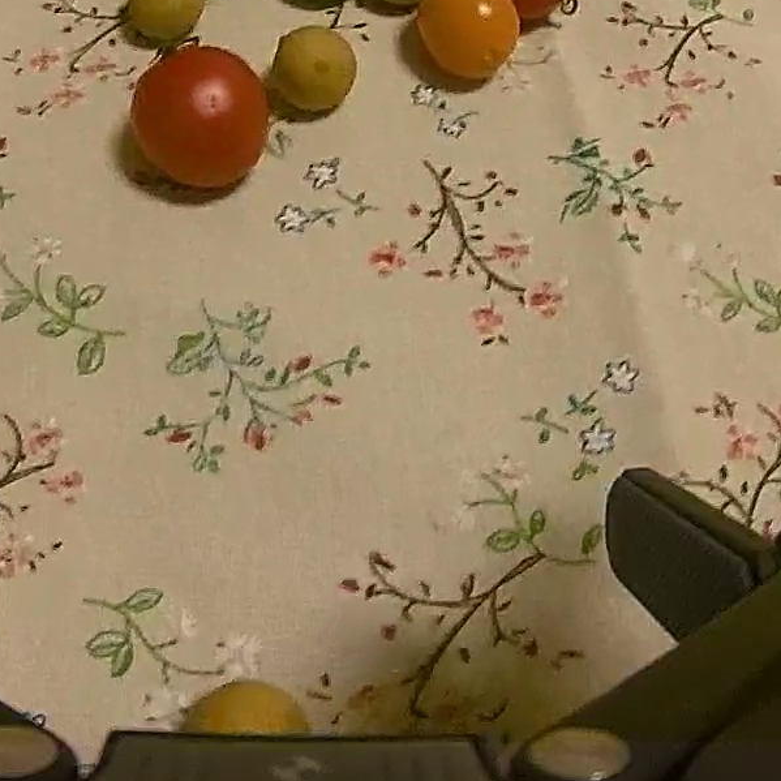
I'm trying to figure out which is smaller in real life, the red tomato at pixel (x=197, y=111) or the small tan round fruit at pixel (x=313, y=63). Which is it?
The small tan round fruit.
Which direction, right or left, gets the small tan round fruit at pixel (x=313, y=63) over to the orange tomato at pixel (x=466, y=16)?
Right.
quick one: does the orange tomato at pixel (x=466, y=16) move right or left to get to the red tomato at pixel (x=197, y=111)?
Left.
